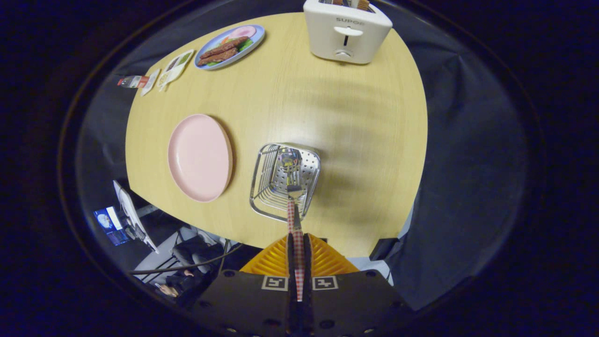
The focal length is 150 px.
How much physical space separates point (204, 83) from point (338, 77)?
1.024ft

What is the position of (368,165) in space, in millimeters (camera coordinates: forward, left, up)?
(265, -120, 13)

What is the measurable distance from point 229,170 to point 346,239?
302 millimetres

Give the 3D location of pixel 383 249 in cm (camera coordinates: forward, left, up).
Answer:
(28.1, -19.6, -21.6)

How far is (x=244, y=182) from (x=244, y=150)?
7.4cm

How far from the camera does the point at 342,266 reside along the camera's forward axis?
0.080 m

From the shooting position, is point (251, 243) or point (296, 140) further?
point (251, 243)

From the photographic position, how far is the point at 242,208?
0.999 feet

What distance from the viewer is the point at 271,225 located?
308 mm

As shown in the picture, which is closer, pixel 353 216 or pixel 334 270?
pixel 334 270

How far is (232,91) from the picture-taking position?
247 mm

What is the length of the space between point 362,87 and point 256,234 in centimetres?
43.2

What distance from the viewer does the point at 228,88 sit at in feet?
0.806

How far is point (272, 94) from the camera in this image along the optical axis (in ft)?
0.811

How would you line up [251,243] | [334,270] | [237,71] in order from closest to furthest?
[334,270] → [237,71] → [251,243]

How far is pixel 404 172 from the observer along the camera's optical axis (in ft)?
0.849

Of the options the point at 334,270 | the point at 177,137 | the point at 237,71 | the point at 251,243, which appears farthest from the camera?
the point at 251,243

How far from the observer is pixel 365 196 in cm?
27.6

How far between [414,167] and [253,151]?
330mm

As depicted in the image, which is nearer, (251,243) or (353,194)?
(353,194)

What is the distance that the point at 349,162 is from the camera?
266mm

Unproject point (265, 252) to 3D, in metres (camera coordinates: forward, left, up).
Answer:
(0.098, 0.030, -0.072)

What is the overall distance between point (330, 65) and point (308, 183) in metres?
0.276
